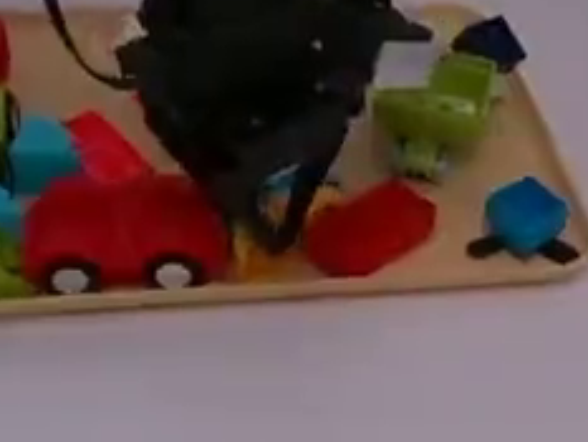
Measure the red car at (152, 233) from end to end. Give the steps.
True size ≈ 9.5 cm
Endpoints: (23, 237), (227, 231)
Size in the image = √((227 - 23)² + (237 - 231)²) = 204 px
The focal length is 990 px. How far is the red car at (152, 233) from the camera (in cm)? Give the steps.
Distance from the camera = focal length · true size / size in the image = 990 · 9.5 / 204 = 46.1 cm
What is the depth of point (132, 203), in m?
0.487
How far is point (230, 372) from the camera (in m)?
0.456
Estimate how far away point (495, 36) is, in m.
0.596
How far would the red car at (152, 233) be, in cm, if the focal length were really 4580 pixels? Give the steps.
Distance from the camera = focal length · true size / size in the image = 4580 · 9.5 / 204 = 213.3 cm
